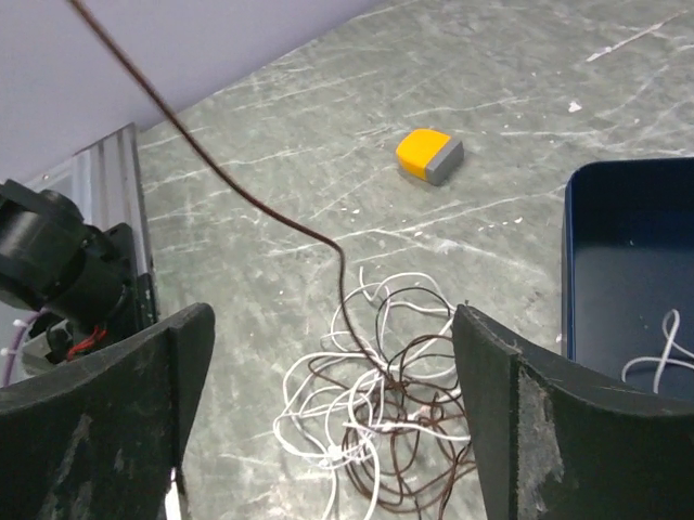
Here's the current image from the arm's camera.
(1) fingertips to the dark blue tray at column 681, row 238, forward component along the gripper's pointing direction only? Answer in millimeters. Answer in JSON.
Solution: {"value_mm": 144}
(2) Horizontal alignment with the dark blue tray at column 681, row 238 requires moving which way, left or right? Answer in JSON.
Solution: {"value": "right"}
